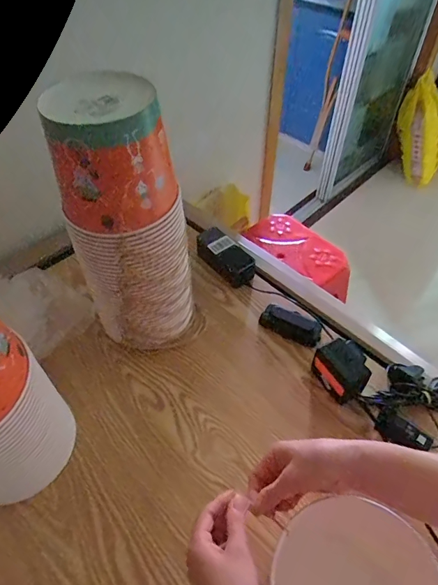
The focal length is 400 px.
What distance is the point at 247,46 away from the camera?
1.22m

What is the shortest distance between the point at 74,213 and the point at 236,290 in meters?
0.36

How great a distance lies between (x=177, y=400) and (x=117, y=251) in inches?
10.40

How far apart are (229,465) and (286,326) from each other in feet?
0.85

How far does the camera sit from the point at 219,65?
52.30 inches

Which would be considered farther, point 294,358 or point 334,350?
point 294,358

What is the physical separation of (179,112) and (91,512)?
1.41 metres

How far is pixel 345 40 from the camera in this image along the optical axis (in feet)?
6.33

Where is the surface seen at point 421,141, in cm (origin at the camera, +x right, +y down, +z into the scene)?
(106.9, -79.6, 212.4)

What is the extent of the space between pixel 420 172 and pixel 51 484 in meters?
2.47

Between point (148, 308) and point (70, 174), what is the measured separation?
0.24 m

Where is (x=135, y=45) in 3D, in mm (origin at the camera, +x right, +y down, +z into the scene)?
(-291, -862, 1404)

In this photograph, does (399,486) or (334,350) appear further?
(334,350)

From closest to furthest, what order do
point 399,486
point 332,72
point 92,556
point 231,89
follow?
1. point 399,486
2. point 92,556
3. point 231,89
4. point 332,72

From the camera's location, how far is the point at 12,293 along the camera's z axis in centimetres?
70.8

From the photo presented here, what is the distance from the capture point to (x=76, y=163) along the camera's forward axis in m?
0.44

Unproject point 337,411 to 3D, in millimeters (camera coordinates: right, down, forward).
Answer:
(186, 186, 631)

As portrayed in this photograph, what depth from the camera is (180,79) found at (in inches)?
57.21

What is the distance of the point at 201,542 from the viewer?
0.39 meters

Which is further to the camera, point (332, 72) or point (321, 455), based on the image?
point (332, 72)

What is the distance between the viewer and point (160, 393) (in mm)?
648

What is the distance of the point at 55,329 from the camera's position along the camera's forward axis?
2.316 ft

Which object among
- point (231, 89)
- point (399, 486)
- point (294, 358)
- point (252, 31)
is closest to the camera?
point (399, 486)
